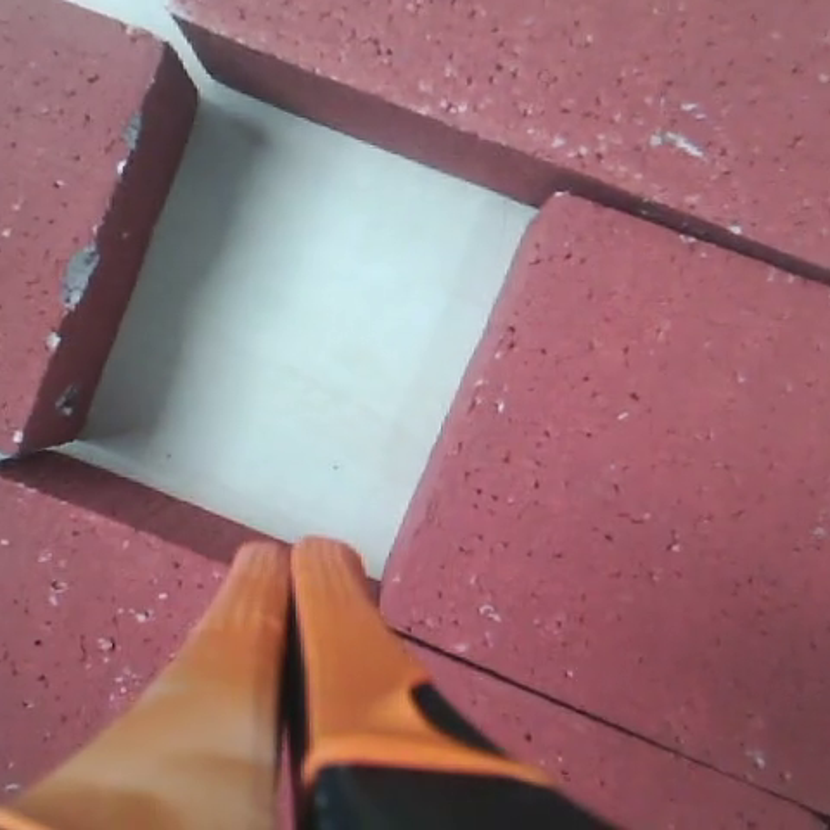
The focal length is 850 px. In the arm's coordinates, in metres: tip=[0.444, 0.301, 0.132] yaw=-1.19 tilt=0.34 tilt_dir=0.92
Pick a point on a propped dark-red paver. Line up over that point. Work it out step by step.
Propped dark-red paver: pixel (76, 574)
Where the gripper would land: (373, 451)
Offset right in the picture ≈ -0.075 m
Offset up in the picture ≈ -0.029 m
Picture right, in the arm's axes = (cos(yaw), sin(yaw)) = (cos(-1.19), sin(-1.19)) = (0.372, -0.928)
Picture up, in the arm's axes = (-sin(yaw), cos(yaw)) = (0.928, 0.372)
Move = offset right · picture right + offset up · picture up = -0.075 · (0.372, -0.928) + (-0.029) · (0.928, 0.372) = (-0.055, 0.059) m
Goal = tip + move = (0.444, 0.301) + (-0.055, 0.059) = (0.389, 0.360) m
Distance to move = √((-0.055)² + 0.059²) = 0.081 m
Lined up before moving (within 0.02 m)? 0.081 ≥ 0.02, so no
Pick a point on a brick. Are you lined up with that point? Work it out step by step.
Brick: pixel (625, 540)
Where the gripper would land: (373, 451)
Offset right in the picture ≈ 0.066 m
Offset up in the picture ≈ -0.012 m
Picture right, in the arm's axes = (cos(yaw), sin(yaw)) = (cos(-1.19), sin(-1.19)) = (0.372, -0.928)
Picture up, in the arm's axes = (-sin(yaw), cos(yaw)) = (0.928, 0.372)
Move = offset right · picture right + offset up · picture up = 0.066 · (0.372, -0.928) + (-0.012) · (0.928, 0.372) = (0.013, -0.066) m
Goal = tip + move = (0.444, 0.301) + (0.013, -0.066) = (0.457, 0.235) m
Distance to move = √(0.013² + (-0.066)²) = 0.067 m
Lined up (within 0.02 m)? 0.067 ≥ 0.02, so no
